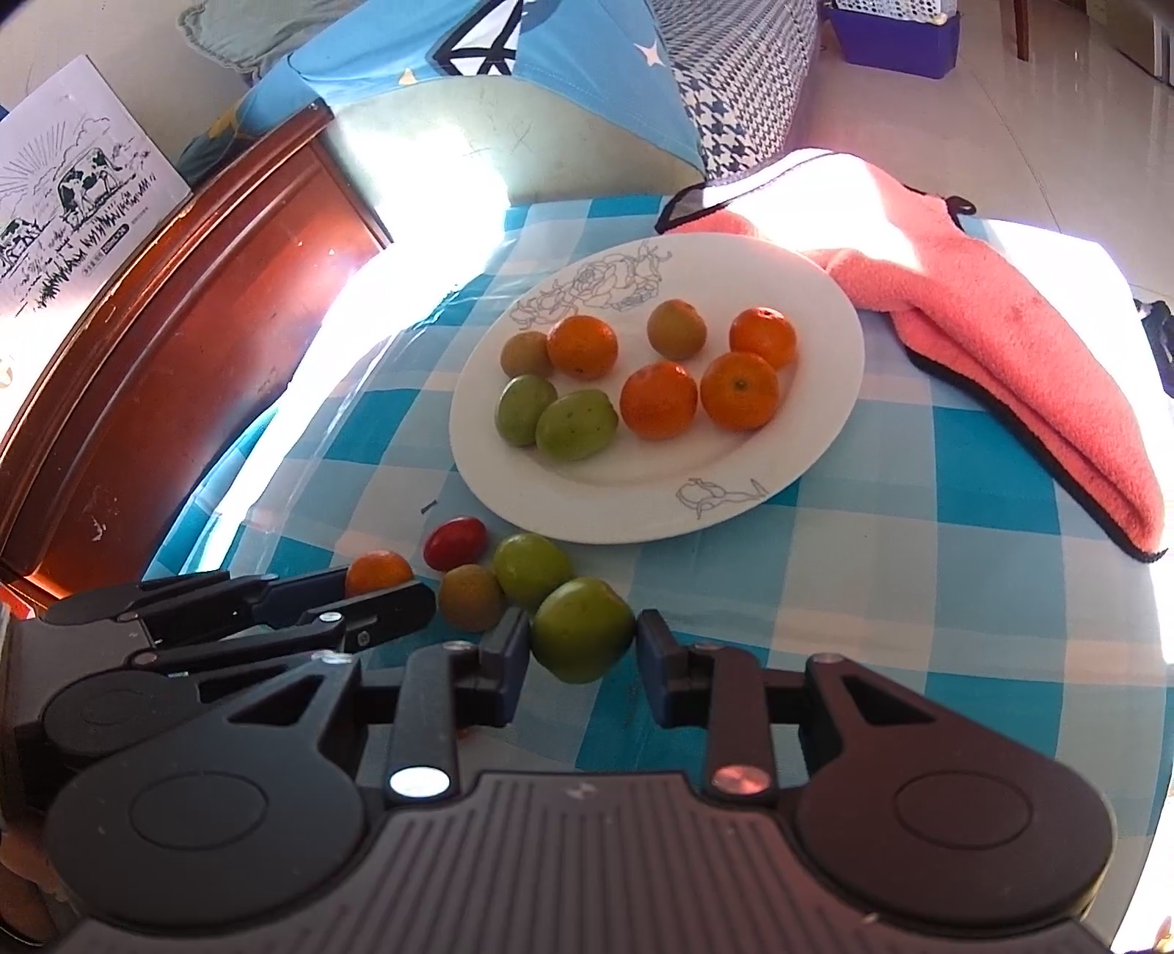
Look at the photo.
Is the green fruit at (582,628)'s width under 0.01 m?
nope
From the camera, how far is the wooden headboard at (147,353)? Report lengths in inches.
12.0
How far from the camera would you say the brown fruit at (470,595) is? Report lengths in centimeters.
20.7
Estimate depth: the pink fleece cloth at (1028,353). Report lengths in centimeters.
15.7
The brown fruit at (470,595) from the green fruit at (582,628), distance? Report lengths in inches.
3.3
